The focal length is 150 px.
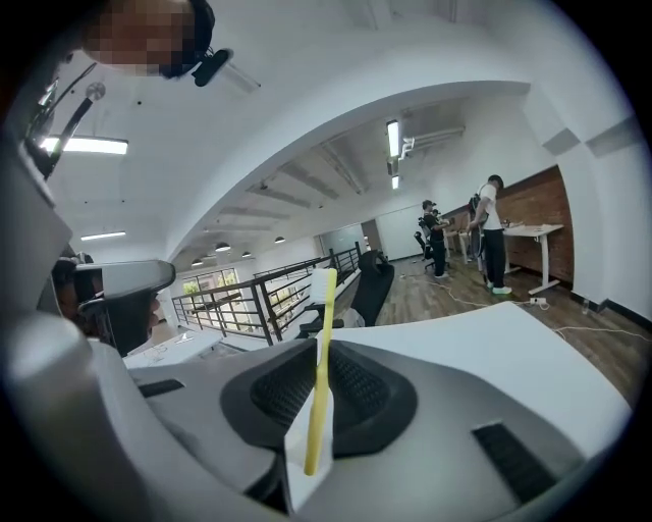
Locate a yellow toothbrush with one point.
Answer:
[320,377]

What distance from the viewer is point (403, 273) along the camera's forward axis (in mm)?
3639

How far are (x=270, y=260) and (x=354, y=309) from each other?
16.153 ft

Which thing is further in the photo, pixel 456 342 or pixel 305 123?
pixel 305 123

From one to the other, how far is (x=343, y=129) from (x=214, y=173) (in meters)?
1.719

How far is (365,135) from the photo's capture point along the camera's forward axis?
2.588 meters

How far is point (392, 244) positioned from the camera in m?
4.944

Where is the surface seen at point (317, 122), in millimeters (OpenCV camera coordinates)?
(-61, -1099, 984)

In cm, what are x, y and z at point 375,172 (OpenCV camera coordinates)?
(158.2, -276.9, 433.5)

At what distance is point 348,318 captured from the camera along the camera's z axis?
103.4 cm

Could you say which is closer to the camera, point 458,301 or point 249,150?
point 249,150

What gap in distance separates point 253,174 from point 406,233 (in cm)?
480.9

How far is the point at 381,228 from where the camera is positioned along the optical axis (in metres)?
5.015

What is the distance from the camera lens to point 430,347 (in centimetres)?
34.8

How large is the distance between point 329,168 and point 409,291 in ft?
11.811

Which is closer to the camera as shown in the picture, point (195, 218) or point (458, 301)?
point (458, 301)

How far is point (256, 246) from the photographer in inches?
213.44

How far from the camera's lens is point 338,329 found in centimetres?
59.8
